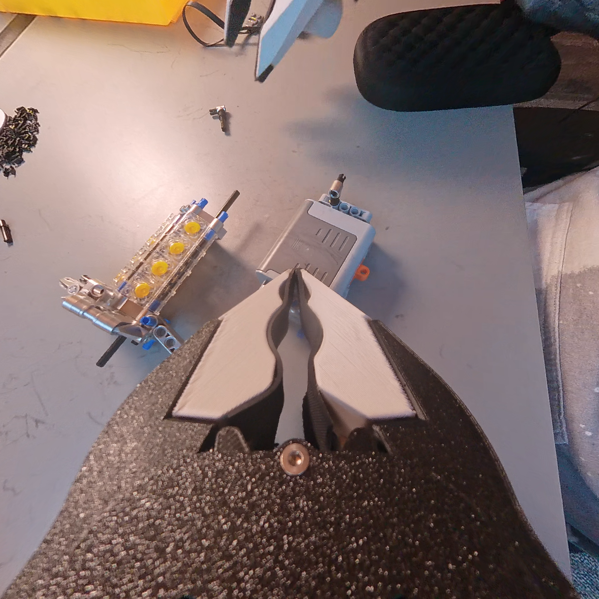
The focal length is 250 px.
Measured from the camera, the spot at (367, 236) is sixteen centimetres away.
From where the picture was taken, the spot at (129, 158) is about twenty-four centimetres away.
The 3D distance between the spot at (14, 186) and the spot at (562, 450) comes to forty-eight centimetres.
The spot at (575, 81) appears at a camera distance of one hundred twenty-six centimetres.
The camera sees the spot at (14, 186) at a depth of twenty-four centimetres.
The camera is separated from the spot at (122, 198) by twenty-two centimetres.
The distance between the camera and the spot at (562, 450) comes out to sixteen centimetres.
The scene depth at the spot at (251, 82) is twenty-seven centimetres.
